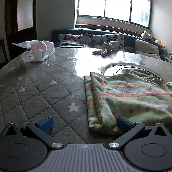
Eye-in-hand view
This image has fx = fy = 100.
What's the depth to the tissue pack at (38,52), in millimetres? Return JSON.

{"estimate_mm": 338}

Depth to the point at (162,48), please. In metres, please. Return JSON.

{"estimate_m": 1.599}

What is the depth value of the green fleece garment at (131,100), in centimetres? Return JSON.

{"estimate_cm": 17.4}

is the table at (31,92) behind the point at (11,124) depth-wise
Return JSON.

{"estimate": true}

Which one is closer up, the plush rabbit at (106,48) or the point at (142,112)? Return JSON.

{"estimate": "point at (142,112)"}

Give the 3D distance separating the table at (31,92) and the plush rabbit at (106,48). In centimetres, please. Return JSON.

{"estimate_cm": 39.0}

